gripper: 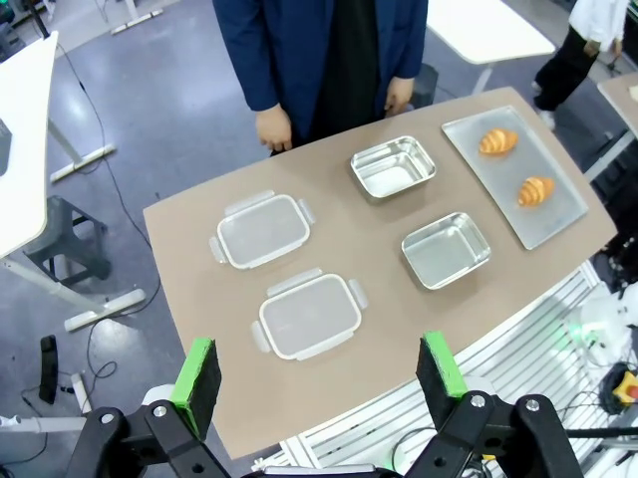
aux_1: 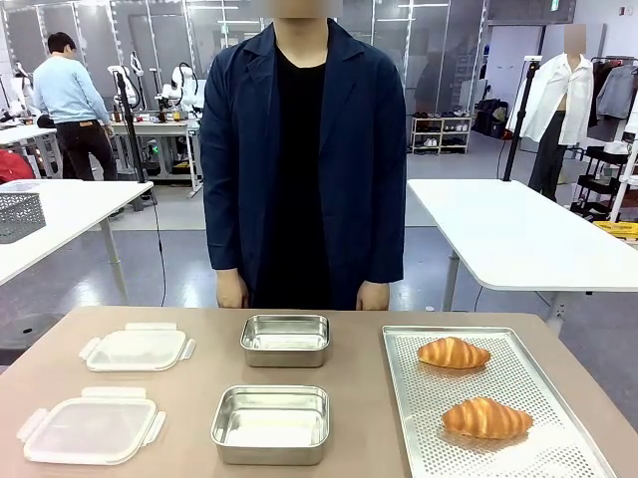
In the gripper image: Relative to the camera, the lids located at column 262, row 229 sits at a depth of 782 mm.
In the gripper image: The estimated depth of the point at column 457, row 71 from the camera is 2276 mm.
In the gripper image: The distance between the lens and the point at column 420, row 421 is 756 mm.
